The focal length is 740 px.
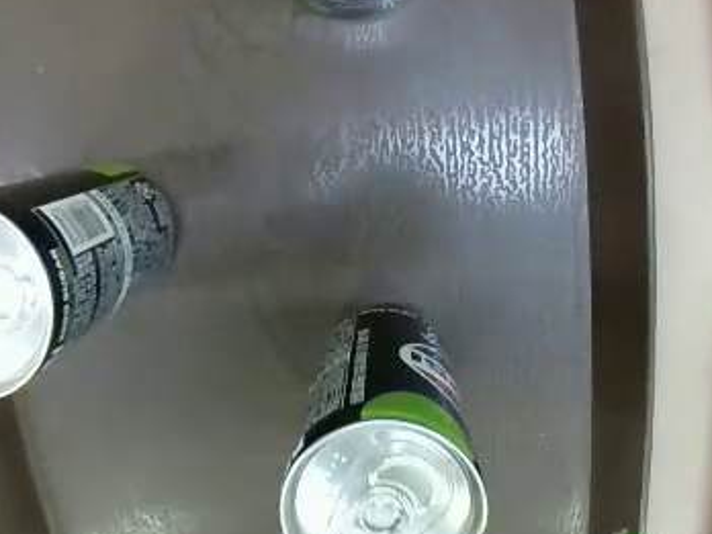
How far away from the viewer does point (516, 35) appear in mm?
267

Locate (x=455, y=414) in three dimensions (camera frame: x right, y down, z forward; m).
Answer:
(0.027, 0.040, 0.198)

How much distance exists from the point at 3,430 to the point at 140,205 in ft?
0.45

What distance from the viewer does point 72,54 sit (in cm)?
27.4

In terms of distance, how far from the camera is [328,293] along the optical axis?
29.0 cm

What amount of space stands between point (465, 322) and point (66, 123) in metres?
0.18

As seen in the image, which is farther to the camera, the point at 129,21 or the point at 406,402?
the point at 129,21

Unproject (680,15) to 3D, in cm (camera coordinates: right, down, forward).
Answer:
(12.7, -10.3, 26.6)

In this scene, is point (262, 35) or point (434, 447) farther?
point (262, 35)

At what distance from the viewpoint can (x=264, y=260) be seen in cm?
28.8

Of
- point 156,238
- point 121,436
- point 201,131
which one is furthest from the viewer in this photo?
point 121,436

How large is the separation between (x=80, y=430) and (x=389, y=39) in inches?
8.20

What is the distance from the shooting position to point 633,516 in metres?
0.29

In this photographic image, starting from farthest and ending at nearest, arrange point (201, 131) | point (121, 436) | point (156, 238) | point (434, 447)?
1. point (121, 436)
2. point (201, 131)
3. point (156, 238)
4. point (434, 447)

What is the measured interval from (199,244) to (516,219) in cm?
12.3

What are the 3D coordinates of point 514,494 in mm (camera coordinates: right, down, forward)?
(69, 97, 305)

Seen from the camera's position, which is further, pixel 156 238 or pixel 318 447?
pixel 156 238

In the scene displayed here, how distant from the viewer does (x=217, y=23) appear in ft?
0.89

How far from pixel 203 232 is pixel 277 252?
3.0 centimetres

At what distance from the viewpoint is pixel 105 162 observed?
28.2cm

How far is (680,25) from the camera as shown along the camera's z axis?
0.875 feet

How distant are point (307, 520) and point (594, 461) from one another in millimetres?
170

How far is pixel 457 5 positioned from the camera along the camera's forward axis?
10.47 inches
